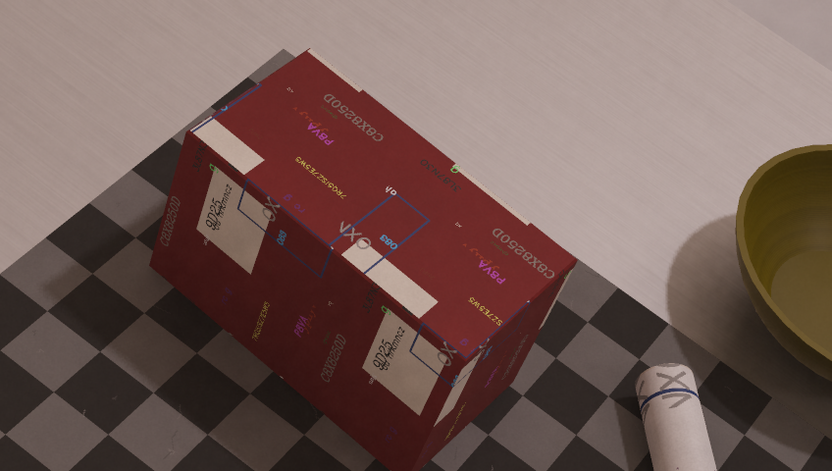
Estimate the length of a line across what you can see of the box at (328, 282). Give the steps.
Actual size ≈ 9.4 cm
Edge pixels: (265, 363), (436, 147)
Size in the image = sqrt((436 - 265)^2 + (363 - 147)^2) = 275 px
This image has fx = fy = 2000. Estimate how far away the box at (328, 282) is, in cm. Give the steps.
Distance from the camera = focal length * actual size / size in the image = 2000 * 9.4 / 275 = 68.4 cm
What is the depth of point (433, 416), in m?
0.639
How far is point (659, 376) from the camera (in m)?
0.703
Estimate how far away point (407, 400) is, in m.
0.643
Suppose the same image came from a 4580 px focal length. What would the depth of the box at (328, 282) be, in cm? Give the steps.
Distance from the camera = focal length * actual size / size in the image = 4580 * 9.4 / 275 = 156.6 cm
